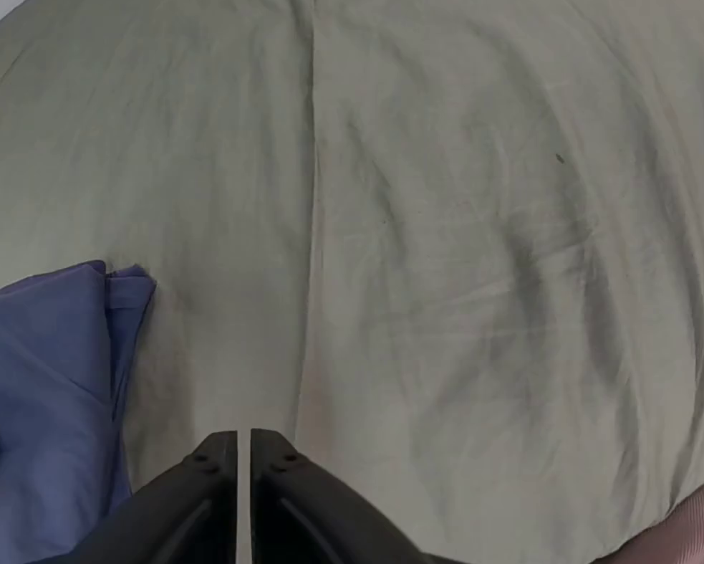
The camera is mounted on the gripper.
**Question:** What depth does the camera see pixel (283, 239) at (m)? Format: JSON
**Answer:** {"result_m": 0.202}

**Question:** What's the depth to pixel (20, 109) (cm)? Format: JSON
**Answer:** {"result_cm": 32.8}

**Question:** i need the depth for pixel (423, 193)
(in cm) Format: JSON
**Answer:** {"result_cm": 20.3}

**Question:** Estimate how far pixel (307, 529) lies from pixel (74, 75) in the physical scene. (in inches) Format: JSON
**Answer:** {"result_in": 18.6}

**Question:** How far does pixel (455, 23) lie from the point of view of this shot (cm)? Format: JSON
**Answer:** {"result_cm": 25.8}

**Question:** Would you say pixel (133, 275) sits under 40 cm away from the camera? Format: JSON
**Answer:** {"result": true}

